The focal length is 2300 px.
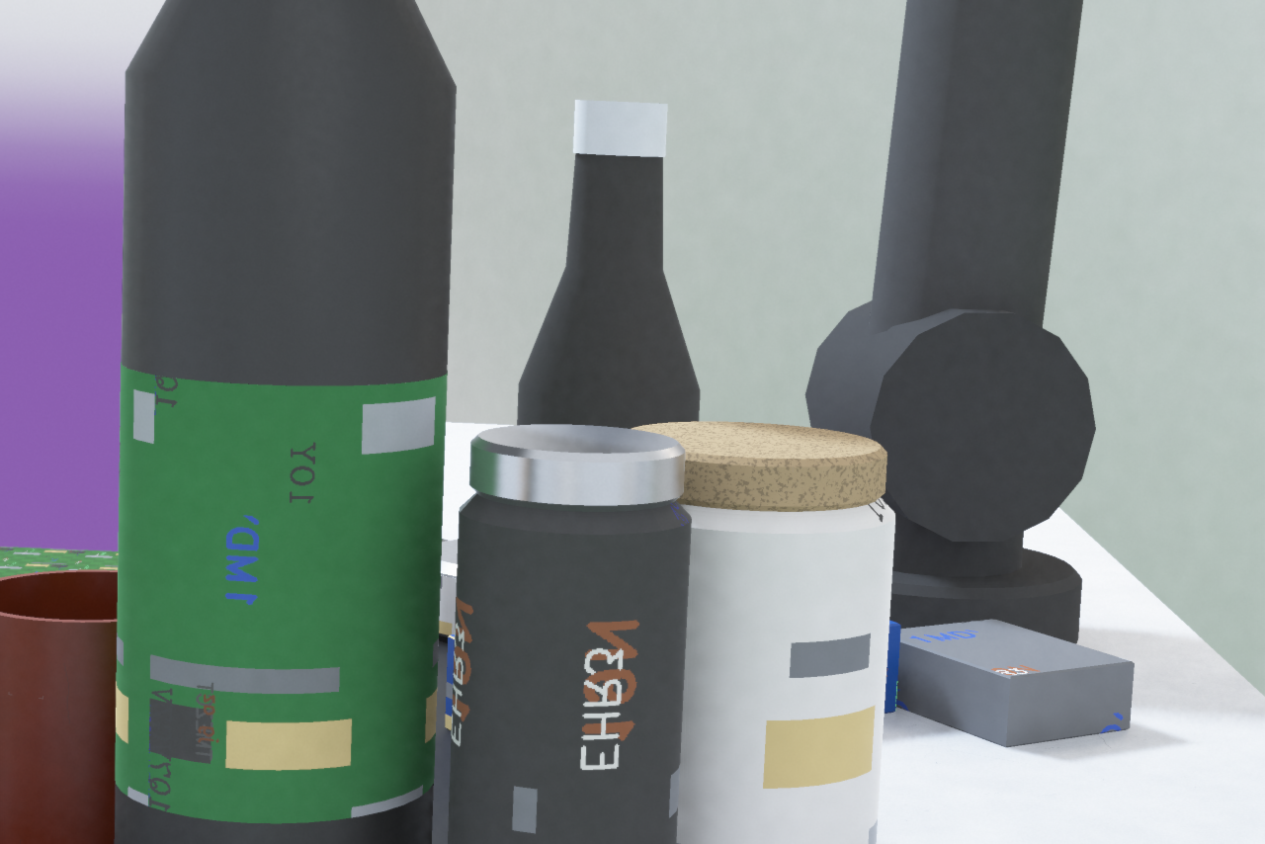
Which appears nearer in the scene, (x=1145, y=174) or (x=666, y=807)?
(x=666, y=807)

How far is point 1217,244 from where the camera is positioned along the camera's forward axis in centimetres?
409.9

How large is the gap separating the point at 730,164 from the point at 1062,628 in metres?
4.149

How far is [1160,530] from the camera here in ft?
13.870

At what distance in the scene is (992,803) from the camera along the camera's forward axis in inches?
31.03

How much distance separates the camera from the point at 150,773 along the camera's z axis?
60.9 cm

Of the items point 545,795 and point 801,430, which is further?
point 801,430

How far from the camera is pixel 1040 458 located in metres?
0.986

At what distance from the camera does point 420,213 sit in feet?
1.969

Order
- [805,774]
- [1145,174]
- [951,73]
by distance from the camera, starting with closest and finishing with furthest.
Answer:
[805,774] → [951,73] → [1145,174]

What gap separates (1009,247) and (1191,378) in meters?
3.281

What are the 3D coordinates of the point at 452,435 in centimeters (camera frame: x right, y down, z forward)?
(-12.7, 0.9, 161.9)

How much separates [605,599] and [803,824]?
109 millimetres

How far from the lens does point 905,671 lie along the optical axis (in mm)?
907

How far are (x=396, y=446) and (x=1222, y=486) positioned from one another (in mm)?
3687

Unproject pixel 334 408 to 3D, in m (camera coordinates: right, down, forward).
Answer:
(-0.076, -0.003, 0.590)

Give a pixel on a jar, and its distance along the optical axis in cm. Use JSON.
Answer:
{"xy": [783, 633], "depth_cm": 63.7}

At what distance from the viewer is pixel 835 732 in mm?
648
